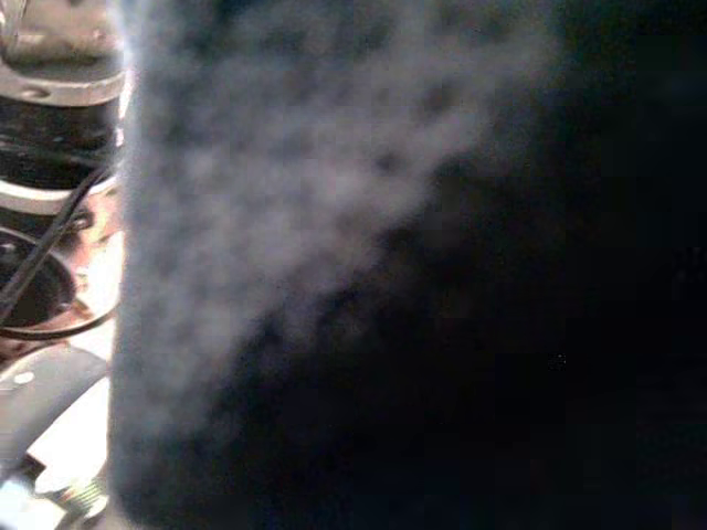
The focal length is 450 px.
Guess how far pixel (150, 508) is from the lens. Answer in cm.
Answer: 6.8 cm
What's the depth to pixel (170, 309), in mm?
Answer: 73 mm
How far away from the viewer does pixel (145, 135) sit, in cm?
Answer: 7.3 cm
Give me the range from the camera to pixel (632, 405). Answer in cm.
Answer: 5.8 cm
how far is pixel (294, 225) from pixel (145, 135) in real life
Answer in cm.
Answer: 2.9 cm
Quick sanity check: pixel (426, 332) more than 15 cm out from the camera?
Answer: No
